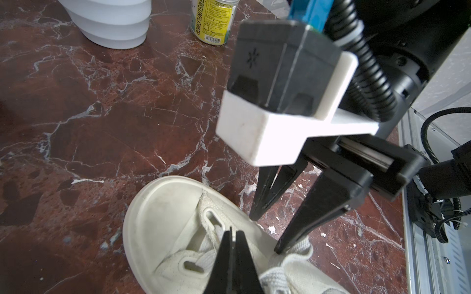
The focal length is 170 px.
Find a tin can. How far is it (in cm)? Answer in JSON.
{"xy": [213, 13], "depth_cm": 29.4}
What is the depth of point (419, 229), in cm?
30.3
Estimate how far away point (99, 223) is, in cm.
16.0
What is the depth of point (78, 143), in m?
0.184
